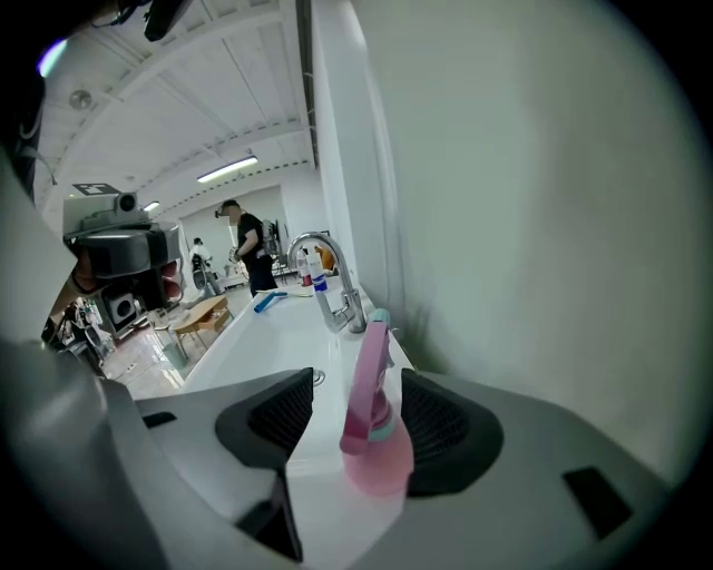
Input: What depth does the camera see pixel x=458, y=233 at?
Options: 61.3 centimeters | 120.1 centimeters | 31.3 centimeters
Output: 31.3 centimeters
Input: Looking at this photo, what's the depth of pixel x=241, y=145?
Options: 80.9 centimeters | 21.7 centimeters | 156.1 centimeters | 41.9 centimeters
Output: 156.1 centimeters
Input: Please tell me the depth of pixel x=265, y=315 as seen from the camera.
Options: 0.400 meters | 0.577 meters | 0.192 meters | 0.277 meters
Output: 0.577 meters
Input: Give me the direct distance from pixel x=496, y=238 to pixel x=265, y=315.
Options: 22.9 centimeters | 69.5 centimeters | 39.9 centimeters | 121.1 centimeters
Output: 69.5 centimeters
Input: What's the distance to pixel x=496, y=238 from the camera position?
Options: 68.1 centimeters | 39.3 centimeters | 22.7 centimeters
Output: 22.7 centimeters
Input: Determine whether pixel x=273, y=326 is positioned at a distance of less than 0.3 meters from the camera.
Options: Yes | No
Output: No
